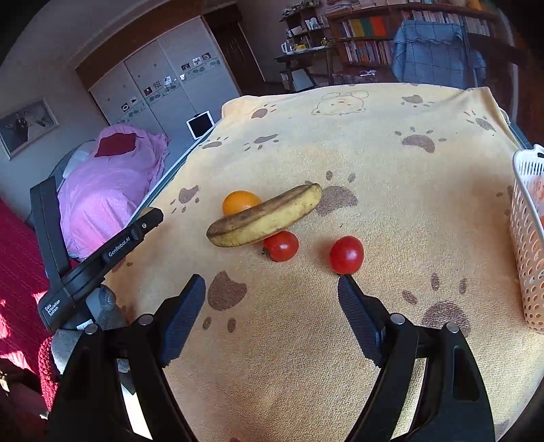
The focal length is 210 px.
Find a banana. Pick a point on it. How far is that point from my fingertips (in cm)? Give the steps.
Where the fingertips would meet: pixel (271, 280), depth ~ 12.9 cm
Banana: pixel (261, 221), depth ~ 16.0 cm
Forward = object depth - fingertip depth = 16.0 - 12.9 = 3.1 cm
Right of the fingertips ~ -0.7 cm
Down from the fingertips ~ -3.7 cm
Distance = sqrt(forward**2 + right**2 + down**2) = sqrt(3.1**2 + (-0.7)**2 + (-3.7)**2) = 4.9 cm
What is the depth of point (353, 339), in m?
0.121
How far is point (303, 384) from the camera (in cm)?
11.2
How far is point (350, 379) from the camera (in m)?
0.103
